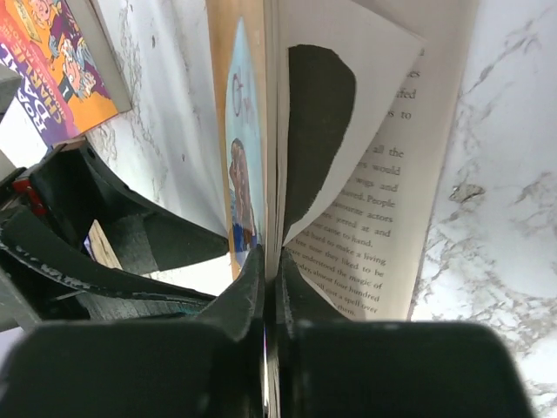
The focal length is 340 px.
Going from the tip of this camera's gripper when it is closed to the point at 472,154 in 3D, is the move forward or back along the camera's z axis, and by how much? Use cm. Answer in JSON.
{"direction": "back", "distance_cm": 1.9}

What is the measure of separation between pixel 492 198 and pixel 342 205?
0.216 ft

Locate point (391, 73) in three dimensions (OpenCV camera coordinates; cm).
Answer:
(4.6, -5.5, 13.6)

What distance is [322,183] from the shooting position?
163 millimetres

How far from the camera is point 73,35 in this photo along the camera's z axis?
25.0 cm

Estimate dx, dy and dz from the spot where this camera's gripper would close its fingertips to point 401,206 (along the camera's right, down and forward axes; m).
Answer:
(0.059, -0.022, 0.007)

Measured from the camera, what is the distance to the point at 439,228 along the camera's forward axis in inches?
5.85

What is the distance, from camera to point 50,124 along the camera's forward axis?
0.35 m

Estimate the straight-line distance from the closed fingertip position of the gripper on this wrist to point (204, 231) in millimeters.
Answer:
106

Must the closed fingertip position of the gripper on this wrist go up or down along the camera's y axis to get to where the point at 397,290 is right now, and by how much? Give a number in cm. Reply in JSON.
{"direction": "down", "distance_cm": 2.0}

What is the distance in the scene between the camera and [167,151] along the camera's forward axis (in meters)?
0.26

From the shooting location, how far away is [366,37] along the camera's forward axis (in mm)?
136

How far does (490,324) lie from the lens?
0.493 feet

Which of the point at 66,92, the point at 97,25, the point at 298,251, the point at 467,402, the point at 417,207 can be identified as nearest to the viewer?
the point at 467,402

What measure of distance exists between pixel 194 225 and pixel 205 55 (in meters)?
0.11

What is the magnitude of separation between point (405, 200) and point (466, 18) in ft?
0.24

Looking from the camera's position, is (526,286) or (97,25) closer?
(526,286)

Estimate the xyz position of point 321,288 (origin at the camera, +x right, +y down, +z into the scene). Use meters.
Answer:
(0.027, 0.047, 0.203)

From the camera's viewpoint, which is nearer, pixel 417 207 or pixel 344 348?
pixel 344 348

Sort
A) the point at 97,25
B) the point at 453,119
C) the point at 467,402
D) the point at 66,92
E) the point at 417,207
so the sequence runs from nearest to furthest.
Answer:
the point at 467,402, the point at 453,119, the point at 417,207, the point at 97,25, the point at 66,92

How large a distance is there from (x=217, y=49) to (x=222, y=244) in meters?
0.13

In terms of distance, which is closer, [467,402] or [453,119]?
[467,402]

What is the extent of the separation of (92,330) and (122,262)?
0.743 feet

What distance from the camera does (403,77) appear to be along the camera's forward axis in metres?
0.13

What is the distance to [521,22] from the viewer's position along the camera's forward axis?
10.7 centimetres

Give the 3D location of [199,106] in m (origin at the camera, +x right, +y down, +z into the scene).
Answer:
(-0.050, -0.066, 0.218)

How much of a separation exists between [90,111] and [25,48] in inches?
3.67
